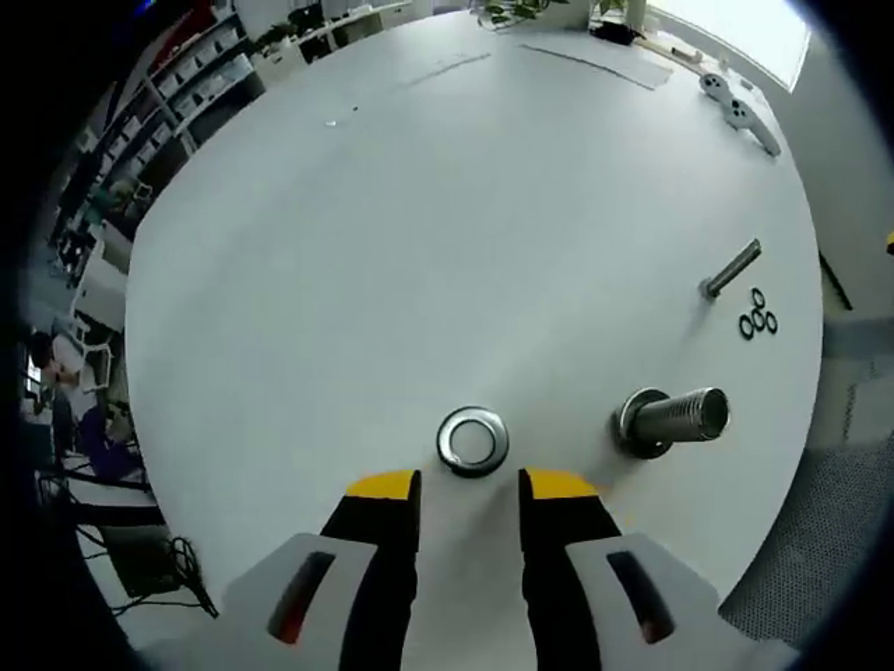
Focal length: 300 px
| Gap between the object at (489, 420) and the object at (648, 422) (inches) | 2.1 inches |
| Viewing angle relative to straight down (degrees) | 21° |
